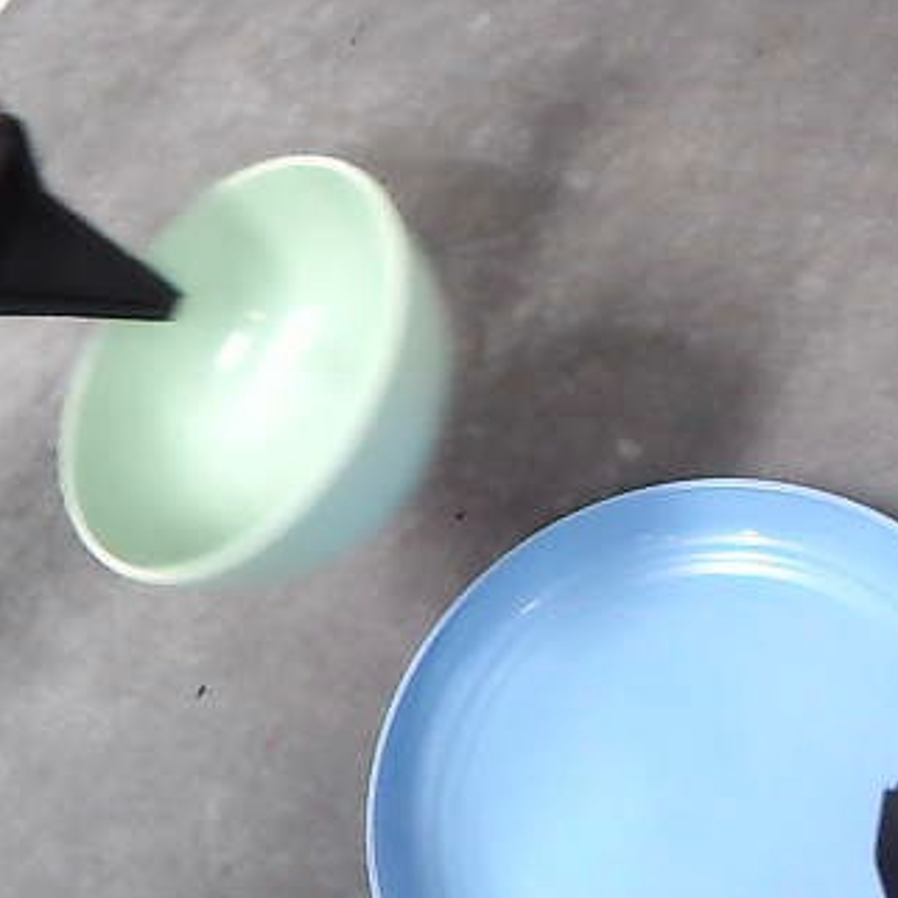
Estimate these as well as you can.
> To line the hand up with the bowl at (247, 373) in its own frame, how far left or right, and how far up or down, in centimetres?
left 6.0; down 3.6
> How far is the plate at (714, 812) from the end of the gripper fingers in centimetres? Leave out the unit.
27.0
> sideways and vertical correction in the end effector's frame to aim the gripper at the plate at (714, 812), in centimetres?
right 8.6; down 14.2
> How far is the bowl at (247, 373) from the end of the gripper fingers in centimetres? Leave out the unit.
32.5
